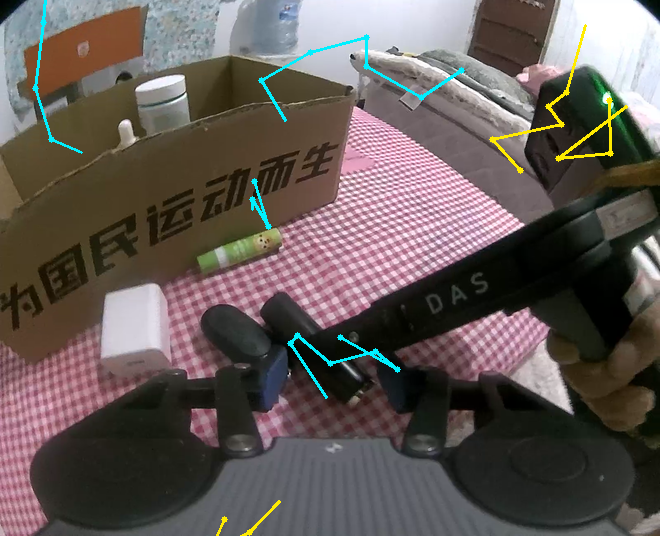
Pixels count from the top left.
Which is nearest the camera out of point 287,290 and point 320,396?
point 320,396

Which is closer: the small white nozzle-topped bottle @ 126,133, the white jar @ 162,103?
small white nozzle-topped bottle

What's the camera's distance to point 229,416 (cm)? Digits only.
7.3

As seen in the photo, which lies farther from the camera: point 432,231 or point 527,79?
point 527,79

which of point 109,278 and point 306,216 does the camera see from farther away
point 306,216

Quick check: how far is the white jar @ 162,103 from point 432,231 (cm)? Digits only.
30.0

